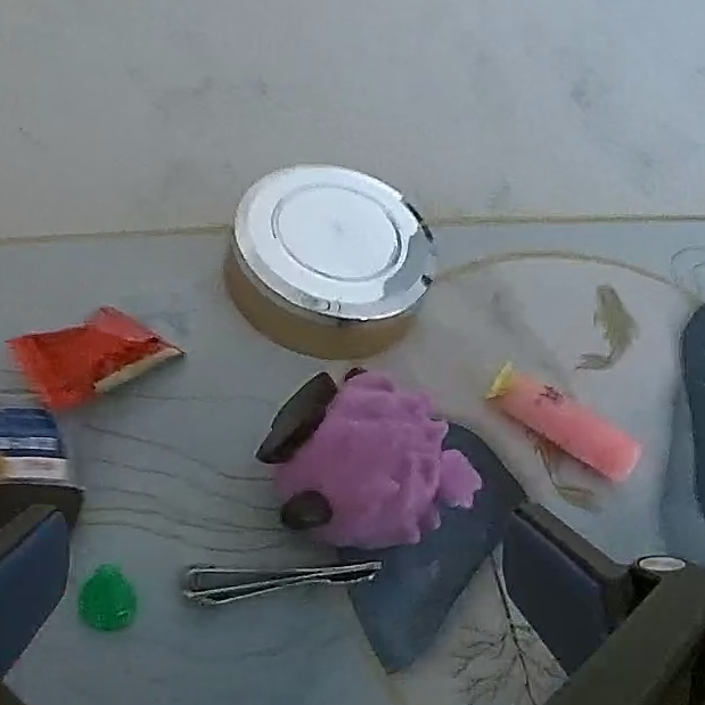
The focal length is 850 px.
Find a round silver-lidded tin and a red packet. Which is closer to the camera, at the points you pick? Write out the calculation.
Round silver-lidded tin: pixel (330, 257), depth ≈ 30.0 cm
Red packet: pixel (71, 365), depth ≈ 25.7 cm
Comparison: 25.7 < 30.0
Answer: red packet
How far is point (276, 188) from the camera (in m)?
0.318
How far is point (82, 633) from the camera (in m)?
0.223
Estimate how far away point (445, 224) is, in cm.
36.0
